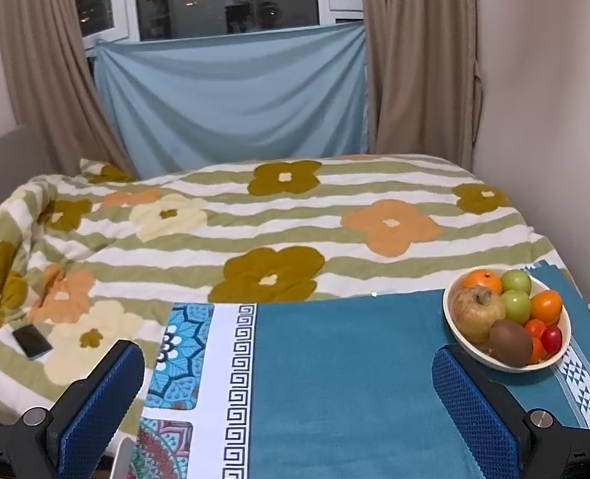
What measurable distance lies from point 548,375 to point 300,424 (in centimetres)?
32.5

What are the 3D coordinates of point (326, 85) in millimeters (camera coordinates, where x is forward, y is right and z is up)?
(1516, 149, 732)

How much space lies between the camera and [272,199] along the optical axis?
3.786ft

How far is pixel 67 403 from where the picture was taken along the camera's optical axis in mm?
67

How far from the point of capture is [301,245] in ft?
3.02

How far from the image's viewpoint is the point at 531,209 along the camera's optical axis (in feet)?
3.62

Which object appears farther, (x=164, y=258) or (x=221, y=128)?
(x=221, y=128)

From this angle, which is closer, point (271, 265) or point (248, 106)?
point (271, 265)

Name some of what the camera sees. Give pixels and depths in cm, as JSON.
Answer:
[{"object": "bowl", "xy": [566, 336], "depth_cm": 33.9}, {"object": "dark phone", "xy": [33, 341], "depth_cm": 64.5}]

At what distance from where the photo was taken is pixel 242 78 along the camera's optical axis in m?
1.46

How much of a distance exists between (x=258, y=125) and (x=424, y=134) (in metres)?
0.81

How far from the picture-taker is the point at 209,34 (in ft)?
4.49

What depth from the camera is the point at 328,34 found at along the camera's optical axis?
1380mm

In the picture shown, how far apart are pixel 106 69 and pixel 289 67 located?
88.9 cm

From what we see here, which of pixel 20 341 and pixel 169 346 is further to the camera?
pixel 20 341

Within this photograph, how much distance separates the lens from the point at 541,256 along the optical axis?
2.529 ft

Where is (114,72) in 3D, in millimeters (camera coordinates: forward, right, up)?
(1341, -859, 808)

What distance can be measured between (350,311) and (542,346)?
0.903 ft
